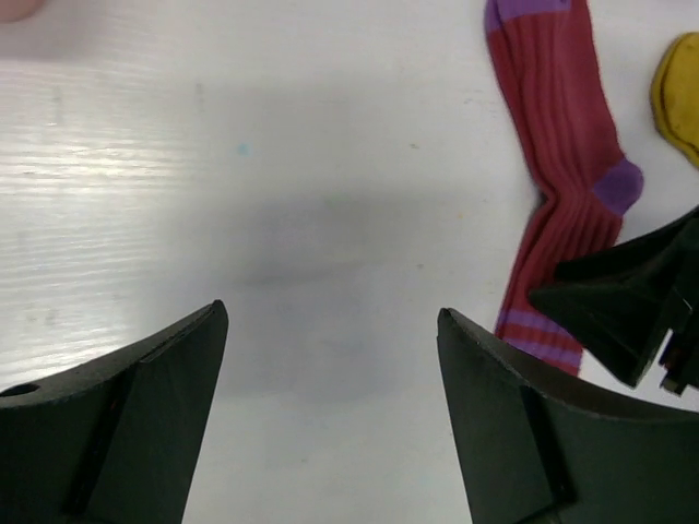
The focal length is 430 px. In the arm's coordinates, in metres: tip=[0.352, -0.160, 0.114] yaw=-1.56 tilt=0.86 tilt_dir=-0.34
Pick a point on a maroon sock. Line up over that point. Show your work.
Maroon sock: pixel (540, 38)
Where the gripper would land: (272, 279)
Error right in the image ~ 0.165 m
Error up in the image ~ 0.150 m
Image right, in the arm's axes = (cos(yaw), sin(yaw)) = (cos(-1.56), sin(-1.56)) = (0.011, -1.000)
Image up, in the arm's axes = (-sin(yaw), cos(yaw)) = (1.000, 0.011)
Move = error right * image right + error up * image up = 0.165 * (0.011, -1.000) + 0.150 * (1.000, 0.011) = (0.152, -0.163) m
New position = tip + move = (0.352, -0.160) + (0.152, -0.163) = (0.504, -0.323) m
Distance to move = sqrt(0.152**2 + (-0.163)**2) = 0.223 m
Lined up before the move (within 0.02 m)? 0.223 >= 0.02, so no
